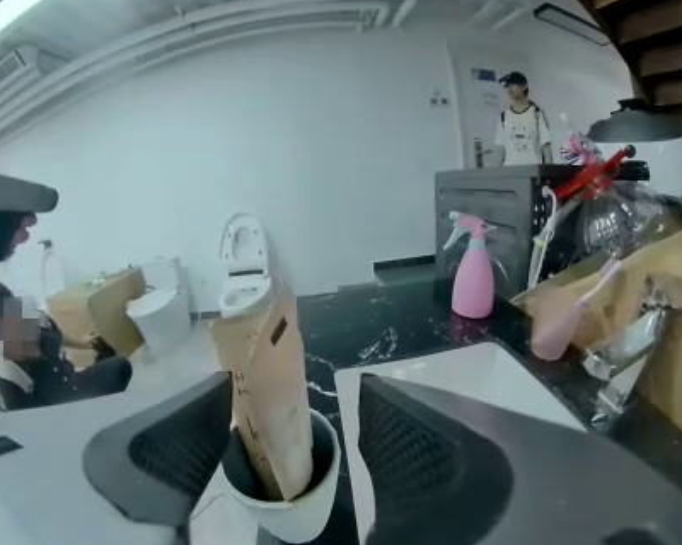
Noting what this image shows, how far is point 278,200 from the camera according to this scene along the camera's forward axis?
6.997ft

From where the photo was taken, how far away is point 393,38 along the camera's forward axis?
5.974 feet

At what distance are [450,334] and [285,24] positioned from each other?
2.467 m

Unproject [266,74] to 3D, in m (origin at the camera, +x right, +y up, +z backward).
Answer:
(-0.586, 1.705, -1.755)

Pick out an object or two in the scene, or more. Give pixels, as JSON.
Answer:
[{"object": "brown paper toothbrush pack", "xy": [270, 390]}, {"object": "white cup", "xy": [297, 520]}]

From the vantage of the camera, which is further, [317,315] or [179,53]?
[179,53]

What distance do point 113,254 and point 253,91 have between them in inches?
84.00

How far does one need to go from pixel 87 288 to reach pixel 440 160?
10.932 ft

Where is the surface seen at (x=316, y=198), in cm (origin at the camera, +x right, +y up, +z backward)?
(-20.8, 65.1, -218.5)

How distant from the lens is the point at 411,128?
6.976 feet

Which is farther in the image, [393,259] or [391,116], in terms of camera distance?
[393,259]

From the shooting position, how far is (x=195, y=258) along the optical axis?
85.06 inches

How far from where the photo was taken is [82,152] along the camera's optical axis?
1.599 meters

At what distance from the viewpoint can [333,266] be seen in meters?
2.417

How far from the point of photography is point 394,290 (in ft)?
2.203

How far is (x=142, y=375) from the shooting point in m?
1.595

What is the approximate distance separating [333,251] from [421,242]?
87.7 centimetres

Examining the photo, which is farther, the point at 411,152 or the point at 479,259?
the point at 411,152
